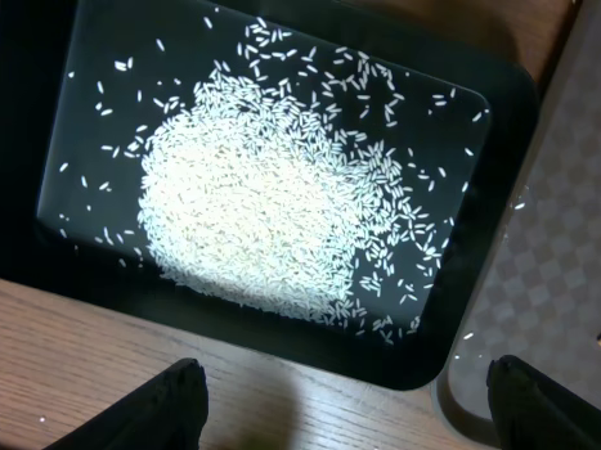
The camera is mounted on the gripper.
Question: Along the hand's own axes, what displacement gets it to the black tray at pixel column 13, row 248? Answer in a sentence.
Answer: Move the gripper 19.1 centimeters left, 4.2 centimeters down and 13.9 centimeters forward.

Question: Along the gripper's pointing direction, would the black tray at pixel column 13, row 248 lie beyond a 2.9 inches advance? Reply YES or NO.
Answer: YES

